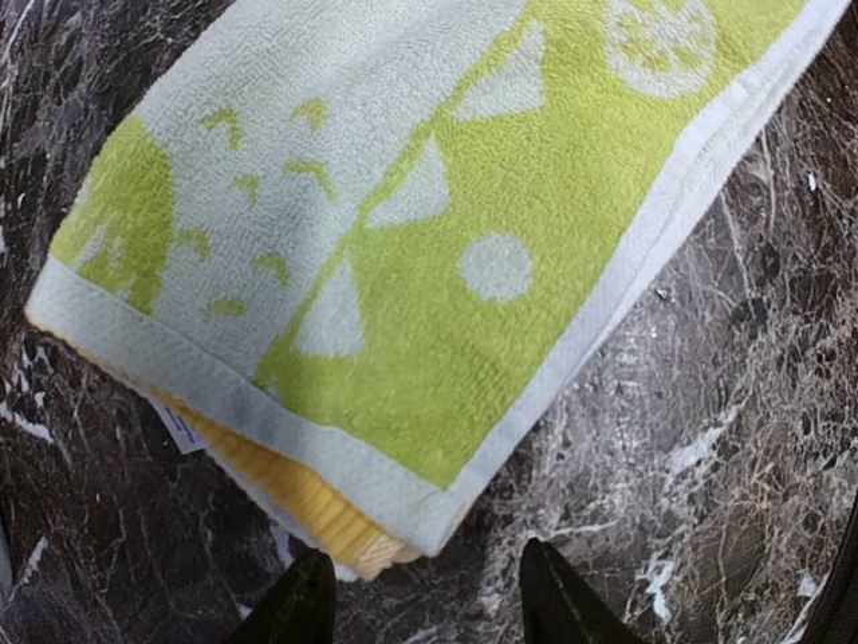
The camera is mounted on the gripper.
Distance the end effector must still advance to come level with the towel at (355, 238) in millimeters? 25 millimetres.
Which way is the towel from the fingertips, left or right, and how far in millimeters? 15 millimetres to the left.
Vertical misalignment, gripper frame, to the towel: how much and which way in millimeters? 66 millimetres up.
